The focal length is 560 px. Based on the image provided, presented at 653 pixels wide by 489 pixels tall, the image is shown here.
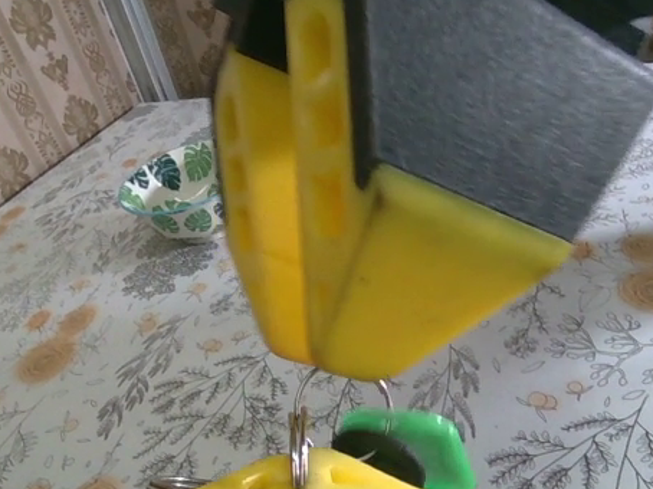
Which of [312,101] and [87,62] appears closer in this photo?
[312,101]

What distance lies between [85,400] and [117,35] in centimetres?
63.5

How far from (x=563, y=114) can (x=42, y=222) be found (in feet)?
1.956

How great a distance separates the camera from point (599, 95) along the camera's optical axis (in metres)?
0.084

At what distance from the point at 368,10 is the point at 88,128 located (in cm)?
79.1

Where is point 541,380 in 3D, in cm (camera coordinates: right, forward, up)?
(11.1, 29.4, -7.1)

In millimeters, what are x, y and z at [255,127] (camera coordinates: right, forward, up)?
(-14, 113, 23)

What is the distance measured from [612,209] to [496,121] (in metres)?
0.368

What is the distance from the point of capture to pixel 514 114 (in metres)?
0.077

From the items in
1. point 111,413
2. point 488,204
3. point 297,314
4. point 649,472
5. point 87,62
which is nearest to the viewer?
point 488,204

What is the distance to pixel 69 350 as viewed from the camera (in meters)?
0.392

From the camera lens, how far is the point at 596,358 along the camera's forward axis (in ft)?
0.981

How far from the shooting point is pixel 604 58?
0.276 feet

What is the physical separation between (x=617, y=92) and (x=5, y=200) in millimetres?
721

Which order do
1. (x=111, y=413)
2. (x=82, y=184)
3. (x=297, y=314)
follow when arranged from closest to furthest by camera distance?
(x=297, y=314) → (x=111, y=413) → (x=82, y=184)

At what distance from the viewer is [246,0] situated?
123mm

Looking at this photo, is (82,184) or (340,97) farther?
(82,184)

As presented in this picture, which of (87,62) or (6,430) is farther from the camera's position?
(87,62)

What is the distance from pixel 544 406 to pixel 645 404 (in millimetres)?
45

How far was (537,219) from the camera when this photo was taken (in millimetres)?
78

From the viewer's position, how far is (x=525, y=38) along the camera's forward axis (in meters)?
0.078

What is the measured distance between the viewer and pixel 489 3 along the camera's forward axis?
7.6 cm

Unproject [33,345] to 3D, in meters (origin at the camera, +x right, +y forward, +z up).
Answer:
(-0.221, 0.404, -0.076)
